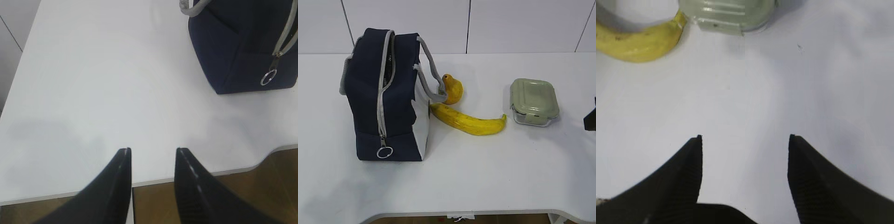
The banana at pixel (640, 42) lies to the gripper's left.
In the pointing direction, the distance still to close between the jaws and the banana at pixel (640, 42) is 17.5 centimeters.
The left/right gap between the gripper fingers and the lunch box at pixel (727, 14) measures 1.4 centimeters to the left.
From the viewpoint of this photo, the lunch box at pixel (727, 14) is 22.6 centimeters away.
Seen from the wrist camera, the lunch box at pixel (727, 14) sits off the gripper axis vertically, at 6.0 centimeters up.
